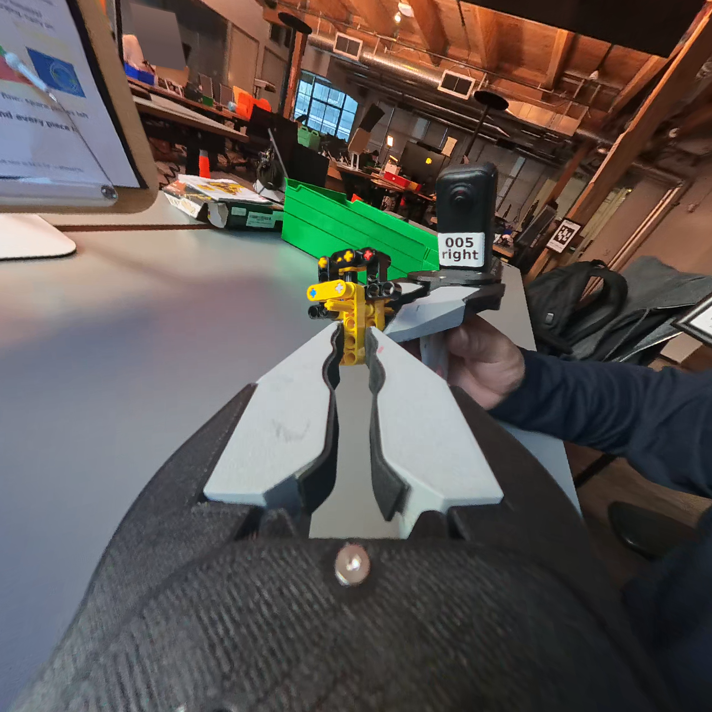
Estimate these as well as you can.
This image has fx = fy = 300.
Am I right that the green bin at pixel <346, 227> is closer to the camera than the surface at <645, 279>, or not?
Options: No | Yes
Yes
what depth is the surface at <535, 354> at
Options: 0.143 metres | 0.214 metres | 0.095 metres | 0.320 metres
0.320 metres
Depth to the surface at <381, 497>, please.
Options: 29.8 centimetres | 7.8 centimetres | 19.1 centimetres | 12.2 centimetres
7.8 centimetres
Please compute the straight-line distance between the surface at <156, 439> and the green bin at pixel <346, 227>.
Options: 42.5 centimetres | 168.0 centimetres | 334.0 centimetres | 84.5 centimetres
42.5 centimetres
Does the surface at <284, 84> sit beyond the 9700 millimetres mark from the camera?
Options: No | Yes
No
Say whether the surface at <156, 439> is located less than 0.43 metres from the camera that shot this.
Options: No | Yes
Yes
